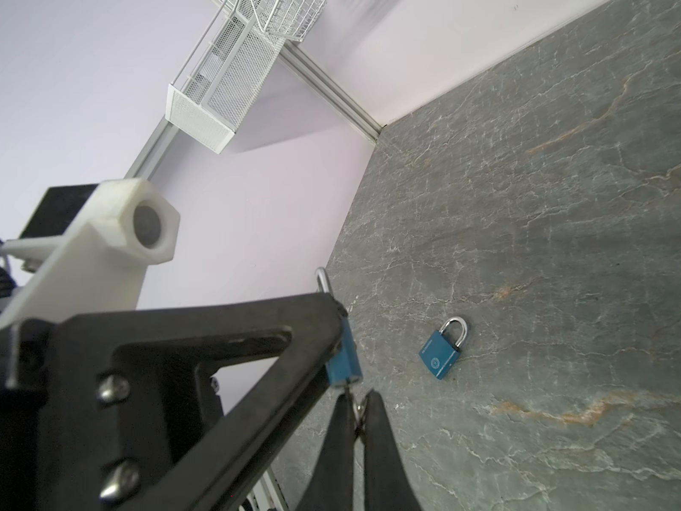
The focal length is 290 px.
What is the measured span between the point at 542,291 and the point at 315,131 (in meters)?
0.596

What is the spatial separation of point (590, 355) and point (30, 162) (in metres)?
0.748

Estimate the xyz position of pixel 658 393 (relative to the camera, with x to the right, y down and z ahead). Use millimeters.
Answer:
(206, 84, 176)

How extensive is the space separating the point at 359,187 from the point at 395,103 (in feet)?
0.668

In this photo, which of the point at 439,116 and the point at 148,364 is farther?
the point at 439,116

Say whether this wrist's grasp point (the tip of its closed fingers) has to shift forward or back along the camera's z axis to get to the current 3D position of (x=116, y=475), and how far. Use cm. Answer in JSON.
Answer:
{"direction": "back", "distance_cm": 2.4}

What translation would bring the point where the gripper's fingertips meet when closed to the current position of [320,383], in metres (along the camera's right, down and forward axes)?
(-0.011, -0.007, 0.004)

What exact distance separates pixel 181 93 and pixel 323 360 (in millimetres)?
471

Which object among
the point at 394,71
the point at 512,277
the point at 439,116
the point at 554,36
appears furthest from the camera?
the point at 394,71

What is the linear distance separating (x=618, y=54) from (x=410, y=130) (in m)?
0.342

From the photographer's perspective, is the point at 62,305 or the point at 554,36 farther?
the point at 554,36

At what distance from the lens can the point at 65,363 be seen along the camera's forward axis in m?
0.082

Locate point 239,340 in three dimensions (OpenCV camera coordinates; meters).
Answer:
(-0.033, 0.026, 0.097)

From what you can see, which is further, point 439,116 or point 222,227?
point 222,227

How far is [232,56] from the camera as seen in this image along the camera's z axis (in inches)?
17.82

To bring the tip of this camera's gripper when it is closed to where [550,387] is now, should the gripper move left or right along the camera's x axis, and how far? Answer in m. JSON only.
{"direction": "right", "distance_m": 0.166}

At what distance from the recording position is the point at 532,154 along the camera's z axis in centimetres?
32.4

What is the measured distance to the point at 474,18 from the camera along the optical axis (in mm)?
437

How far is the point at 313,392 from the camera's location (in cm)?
10.0

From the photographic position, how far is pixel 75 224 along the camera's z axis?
12.3cm

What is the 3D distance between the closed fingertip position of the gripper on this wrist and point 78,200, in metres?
0.142

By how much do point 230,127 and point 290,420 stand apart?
1.514 ft

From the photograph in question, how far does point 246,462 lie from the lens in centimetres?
8.2

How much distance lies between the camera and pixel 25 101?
1.530 ft

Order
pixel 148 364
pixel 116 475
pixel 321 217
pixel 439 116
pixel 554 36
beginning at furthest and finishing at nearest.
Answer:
pixel 321 217, pixel 439 116, pixel 554 36, pixel 148 364, pixel 116 475

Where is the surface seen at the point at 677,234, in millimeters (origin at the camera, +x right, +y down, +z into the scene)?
(248, -14, 195)

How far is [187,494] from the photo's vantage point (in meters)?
0.072
